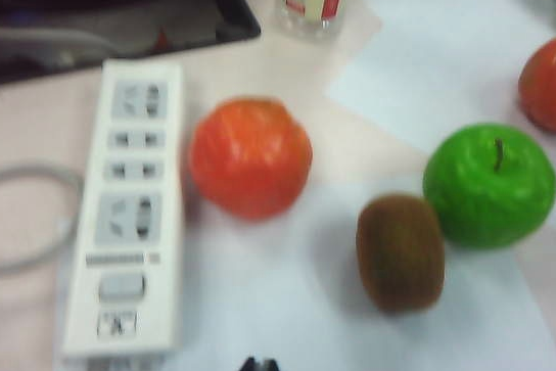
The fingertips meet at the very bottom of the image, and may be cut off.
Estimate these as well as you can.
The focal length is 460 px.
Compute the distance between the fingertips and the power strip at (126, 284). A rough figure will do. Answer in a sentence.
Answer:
The gap between the jaw tips and the power strip at (126, 284) is about 173 mm.
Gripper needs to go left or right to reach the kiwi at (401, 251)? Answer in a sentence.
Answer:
The kiwi at (401, 251) lies to the gripper's right.
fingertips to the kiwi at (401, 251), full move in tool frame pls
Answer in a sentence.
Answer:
Using the gripper's own axes, the move from the fingertips to the kiwi at (401, 251) is 61 mm to the right, 81 mm down and 143 mm forward.
